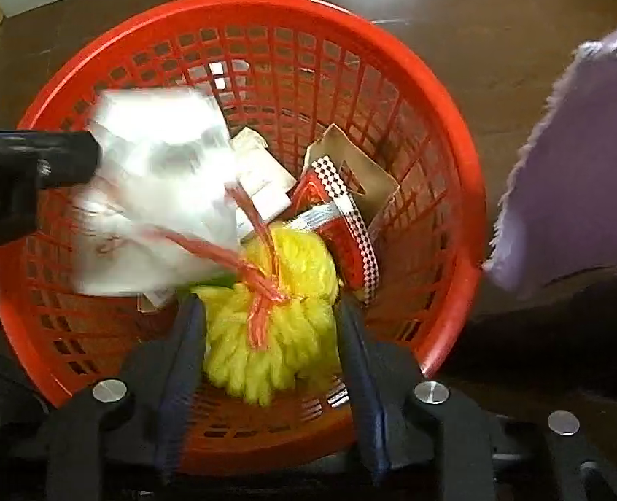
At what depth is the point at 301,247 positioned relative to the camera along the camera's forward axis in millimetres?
136

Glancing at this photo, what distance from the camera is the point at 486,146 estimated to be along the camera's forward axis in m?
0.804

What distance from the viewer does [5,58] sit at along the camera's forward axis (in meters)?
0.839

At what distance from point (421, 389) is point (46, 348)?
14.9 cm

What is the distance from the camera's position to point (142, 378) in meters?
0.086

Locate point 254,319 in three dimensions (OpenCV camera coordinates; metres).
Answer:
(-0.014, 0.019, 0.122)

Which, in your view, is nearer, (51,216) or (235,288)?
(235,288)

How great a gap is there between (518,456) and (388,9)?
3.351 feet

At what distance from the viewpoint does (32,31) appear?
0.857 metres

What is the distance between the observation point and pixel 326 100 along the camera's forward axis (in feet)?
0.753

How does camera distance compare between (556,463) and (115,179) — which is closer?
(556,463)

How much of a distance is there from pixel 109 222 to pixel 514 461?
0.150m

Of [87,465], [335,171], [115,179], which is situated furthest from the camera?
[335,171]

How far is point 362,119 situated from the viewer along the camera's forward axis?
0.736 ft

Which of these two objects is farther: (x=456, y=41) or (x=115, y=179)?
(x=456, y=41)

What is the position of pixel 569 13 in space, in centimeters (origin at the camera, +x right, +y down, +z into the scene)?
(69.7, -58.1, 90.1)

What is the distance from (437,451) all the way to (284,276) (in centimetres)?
7.3

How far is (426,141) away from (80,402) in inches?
6.79

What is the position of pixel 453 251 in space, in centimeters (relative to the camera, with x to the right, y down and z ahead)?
(5.8, 0.2, 17.5)

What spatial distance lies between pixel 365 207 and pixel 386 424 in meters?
0.183

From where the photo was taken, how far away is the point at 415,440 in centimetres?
7.4

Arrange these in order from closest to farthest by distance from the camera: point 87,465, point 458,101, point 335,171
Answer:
point 87,465 < point 335,171 < point 458,101

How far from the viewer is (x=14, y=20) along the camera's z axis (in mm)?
872
